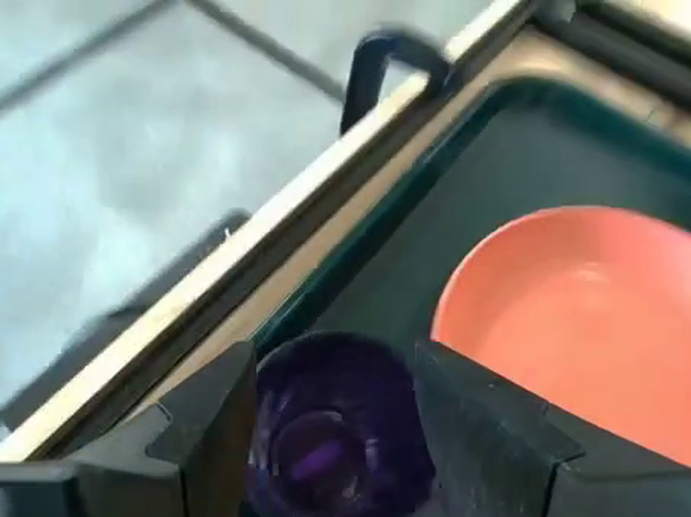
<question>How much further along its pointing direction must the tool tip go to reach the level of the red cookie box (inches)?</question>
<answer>red cookie box not visible</answer>
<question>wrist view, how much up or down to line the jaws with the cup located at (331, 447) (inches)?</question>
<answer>down by 5.3 inches</answer>
